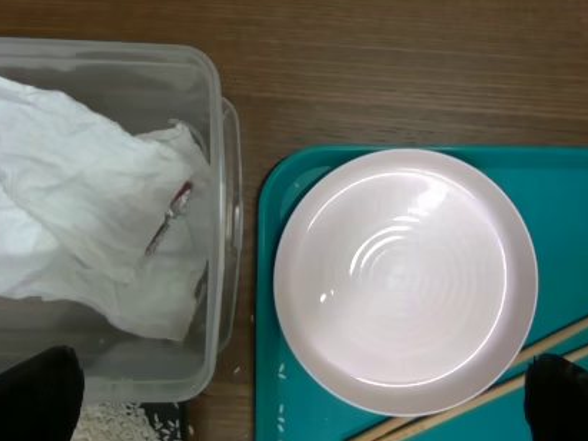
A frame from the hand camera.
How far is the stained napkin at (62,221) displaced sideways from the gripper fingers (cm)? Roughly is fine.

Left: 15 cm.

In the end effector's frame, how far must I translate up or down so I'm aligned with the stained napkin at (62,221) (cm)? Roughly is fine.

Down: 6 cm.

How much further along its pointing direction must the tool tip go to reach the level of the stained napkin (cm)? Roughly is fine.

18 cm.

